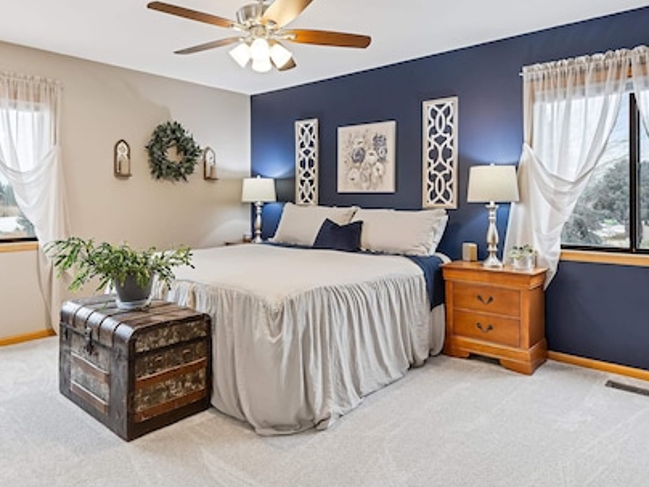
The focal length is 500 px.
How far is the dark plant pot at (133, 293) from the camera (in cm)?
291.0
